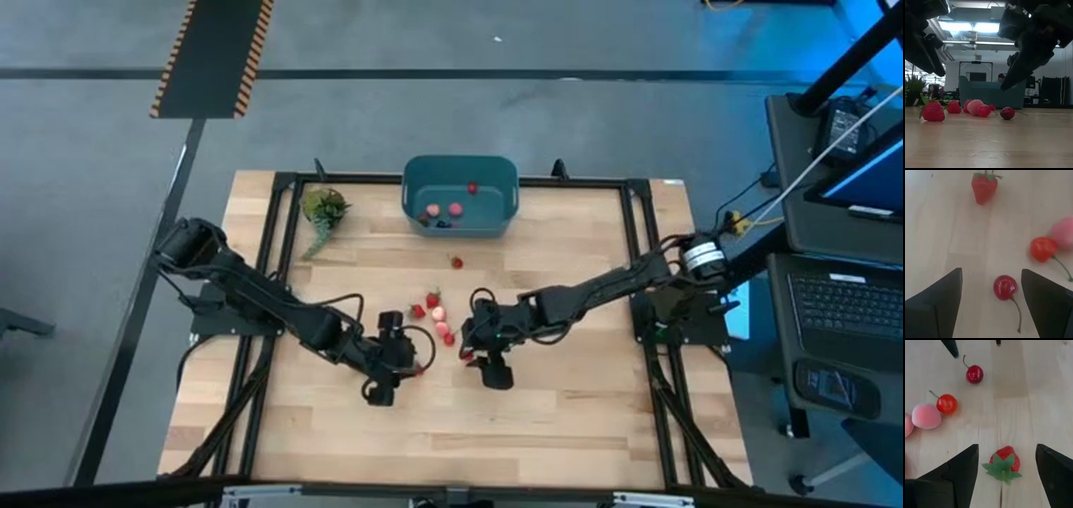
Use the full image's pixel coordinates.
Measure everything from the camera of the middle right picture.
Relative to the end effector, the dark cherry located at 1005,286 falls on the right.
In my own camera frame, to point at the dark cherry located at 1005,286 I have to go down.
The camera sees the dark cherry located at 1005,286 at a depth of 5.7 inches.
